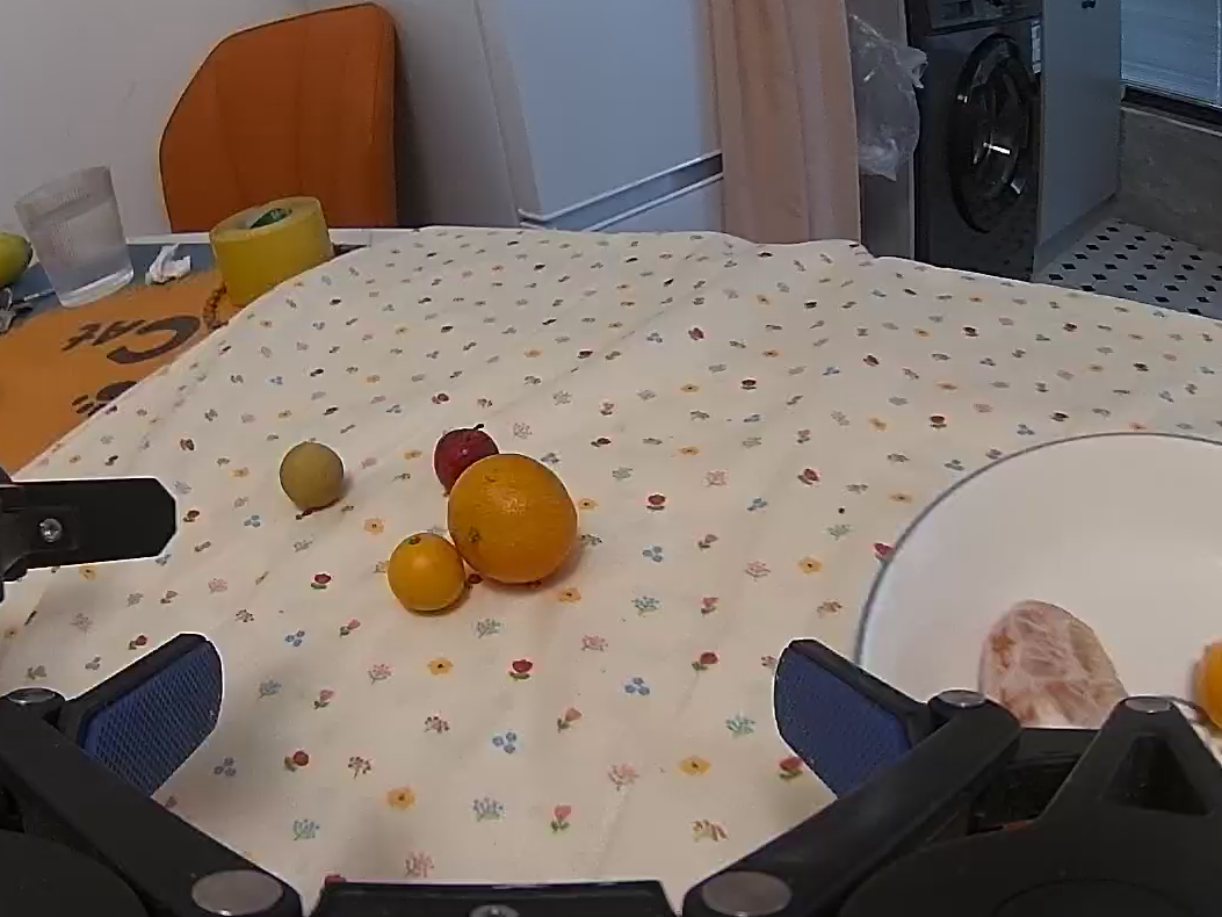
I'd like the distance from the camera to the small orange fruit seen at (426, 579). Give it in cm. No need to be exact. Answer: about 28 cm
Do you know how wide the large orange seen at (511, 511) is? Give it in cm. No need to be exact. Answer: about 4 cm
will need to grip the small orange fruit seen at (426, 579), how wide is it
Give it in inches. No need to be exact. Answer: about 1 in
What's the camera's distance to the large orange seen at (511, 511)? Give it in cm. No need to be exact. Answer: about 27 cm
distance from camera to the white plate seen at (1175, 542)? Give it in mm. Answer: about 206 mm
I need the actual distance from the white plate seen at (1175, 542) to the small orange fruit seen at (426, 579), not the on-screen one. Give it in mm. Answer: about 243 mm
